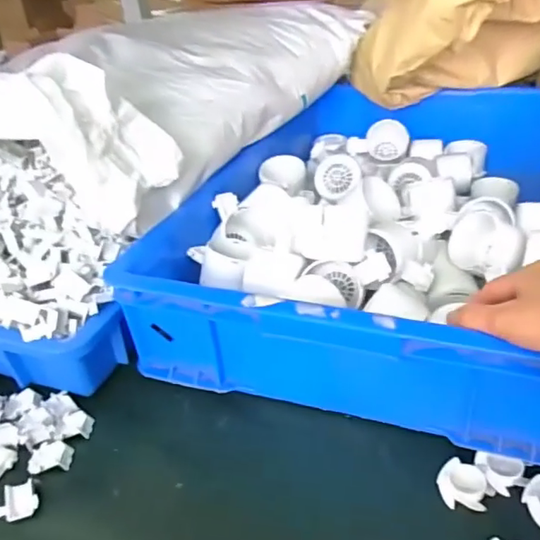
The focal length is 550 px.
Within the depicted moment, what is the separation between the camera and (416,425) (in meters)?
0.446

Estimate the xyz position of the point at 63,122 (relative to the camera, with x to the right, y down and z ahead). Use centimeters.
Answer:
(-17.3, -12.2, 47.9)

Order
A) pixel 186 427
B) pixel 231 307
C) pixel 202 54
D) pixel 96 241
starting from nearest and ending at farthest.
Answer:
pixel 231 307 < pixel 186 427 < pixel 96 241 < pixel 202 54

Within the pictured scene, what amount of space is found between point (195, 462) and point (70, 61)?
380 millimetres

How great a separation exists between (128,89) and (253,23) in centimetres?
23.0

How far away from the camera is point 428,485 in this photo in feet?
1.349

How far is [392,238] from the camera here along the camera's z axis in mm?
513

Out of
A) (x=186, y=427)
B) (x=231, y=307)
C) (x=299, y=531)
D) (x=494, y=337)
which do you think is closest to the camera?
(x=494, y=337)

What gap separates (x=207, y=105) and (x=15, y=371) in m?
0.346

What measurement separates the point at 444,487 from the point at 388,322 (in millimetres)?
136

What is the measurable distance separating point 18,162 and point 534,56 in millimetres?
712

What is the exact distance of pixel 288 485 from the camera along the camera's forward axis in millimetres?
432

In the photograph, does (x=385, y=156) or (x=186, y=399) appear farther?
(x=385, y=156)

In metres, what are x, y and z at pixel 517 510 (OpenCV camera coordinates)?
(0.183, 0.178, 0.385)

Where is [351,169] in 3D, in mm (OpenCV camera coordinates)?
(98, -117, 660)

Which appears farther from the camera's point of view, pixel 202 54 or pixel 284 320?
pixel 202 54

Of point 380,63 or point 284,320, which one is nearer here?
point 284,320

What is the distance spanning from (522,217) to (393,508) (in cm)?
33.0

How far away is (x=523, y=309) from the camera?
0.336 metres

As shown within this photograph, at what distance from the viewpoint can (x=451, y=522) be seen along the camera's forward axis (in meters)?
0.384

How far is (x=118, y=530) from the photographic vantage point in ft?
1.323

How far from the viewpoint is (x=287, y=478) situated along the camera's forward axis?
1.433 ft

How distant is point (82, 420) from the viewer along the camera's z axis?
1.622 ft
